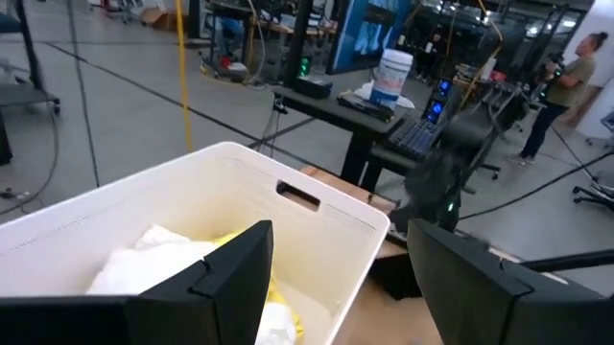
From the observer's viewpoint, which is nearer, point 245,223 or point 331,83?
point 245,223

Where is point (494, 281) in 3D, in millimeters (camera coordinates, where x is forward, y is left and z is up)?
(63, -38, -22)

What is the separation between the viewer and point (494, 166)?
3.849 m

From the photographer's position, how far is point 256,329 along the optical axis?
3.39 inches

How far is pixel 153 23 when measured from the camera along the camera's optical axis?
18.602ft

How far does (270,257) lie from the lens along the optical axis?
0.100m

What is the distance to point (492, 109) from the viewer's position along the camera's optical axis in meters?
0.531

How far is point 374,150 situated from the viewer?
1061 mm

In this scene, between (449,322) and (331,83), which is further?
(331,83)

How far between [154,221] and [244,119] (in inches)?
120.06

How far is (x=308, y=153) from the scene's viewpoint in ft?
9.887

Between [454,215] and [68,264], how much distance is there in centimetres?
53.5

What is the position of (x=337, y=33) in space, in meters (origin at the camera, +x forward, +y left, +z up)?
(0.925, -0.083, 0.427)

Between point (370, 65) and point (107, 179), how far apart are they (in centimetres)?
180.8

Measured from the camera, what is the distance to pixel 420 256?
0.095 meters

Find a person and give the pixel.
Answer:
[576,71]

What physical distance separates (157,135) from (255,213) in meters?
2.471

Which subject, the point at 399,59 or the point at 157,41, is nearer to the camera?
the point at 399,59
